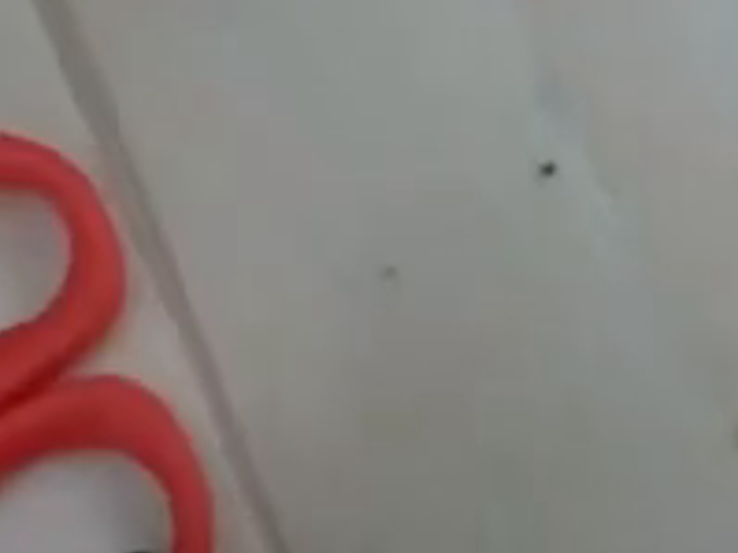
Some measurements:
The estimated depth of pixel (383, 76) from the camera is 4.8 inches.
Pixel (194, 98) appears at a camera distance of 4.7 inches.
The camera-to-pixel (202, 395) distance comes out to 4.5 inches.
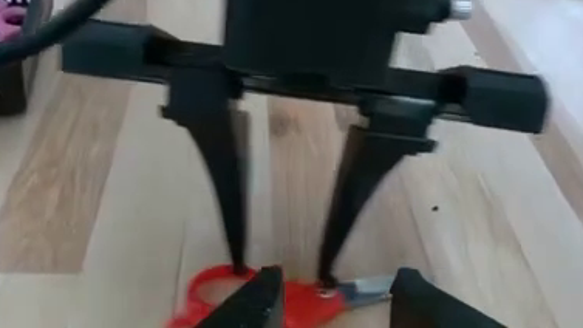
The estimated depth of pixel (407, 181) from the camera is 11.5 inches.
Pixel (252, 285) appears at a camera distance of 3.6 inches.
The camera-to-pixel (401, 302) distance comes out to 3.5 inches.
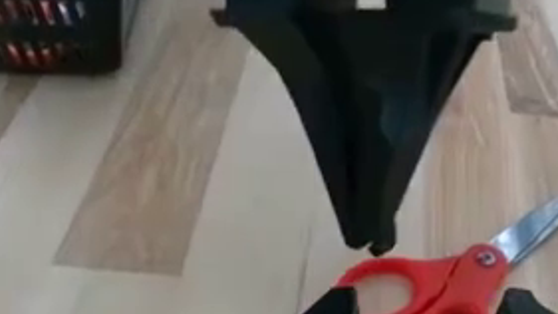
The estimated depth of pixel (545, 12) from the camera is 14.7 inches.
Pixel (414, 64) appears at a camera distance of 6.4 inches.
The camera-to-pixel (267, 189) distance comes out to 10.5 inches.
